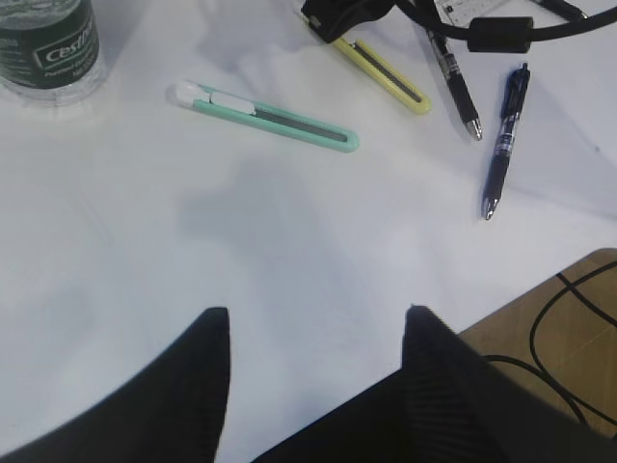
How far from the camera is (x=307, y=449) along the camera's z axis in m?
0.283

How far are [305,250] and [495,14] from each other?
10.82 inches

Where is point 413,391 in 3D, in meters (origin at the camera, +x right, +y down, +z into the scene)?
(0.024, 0.040, 0.110)

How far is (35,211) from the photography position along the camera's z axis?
272 mm

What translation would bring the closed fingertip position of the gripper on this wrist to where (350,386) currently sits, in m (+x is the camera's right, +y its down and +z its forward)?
(0.023, 0.075, 0.178)

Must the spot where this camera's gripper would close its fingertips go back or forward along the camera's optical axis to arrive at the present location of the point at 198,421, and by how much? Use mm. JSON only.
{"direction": "back", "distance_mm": 29}

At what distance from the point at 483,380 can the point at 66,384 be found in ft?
0.794

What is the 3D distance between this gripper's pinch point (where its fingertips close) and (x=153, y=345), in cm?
18.1

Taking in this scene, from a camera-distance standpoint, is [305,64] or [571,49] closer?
[305,64]

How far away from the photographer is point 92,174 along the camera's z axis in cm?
28.5

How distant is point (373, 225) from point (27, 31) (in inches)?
8.88

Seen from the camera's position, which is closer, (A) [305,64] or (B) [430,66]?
(A) [305,64]

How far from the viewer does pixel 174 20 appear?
0.325 meters

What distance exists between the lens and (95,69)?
0.920ft

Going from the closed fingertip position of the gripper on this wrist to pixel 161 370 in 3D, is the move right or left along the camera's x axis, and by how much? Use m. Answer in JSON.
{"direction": "left", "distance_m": 0.029}

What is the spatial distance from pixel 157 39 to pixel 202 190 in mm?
108

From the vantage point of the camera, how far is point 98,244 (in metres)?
0.277

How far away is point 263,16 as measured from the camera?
13.65 inches

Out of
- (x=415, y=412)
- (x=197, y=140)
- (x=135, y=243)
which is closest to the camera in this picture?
(x=415, y=412)

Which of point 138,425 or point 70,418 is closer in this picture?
point 138,425

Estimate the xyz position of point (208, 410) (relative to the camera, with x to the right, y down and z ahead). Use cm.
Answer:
(-2.1, 4.0, 9.9)

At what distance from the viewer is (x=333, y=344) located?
30.1cm

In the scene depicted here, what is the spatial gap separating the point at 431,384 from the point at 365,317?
0.716 feet

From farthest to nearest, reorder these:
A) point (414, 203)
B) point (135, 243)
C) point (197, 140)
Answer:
point (414, 203) → point (197, 140) → point (135, 243)

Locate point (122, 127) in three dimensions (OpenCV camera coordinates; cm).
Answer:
(-11.6, -5.5, 29.8)

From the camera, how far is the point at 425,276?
333 millimetres

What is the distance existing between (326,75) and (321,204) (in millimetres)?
99
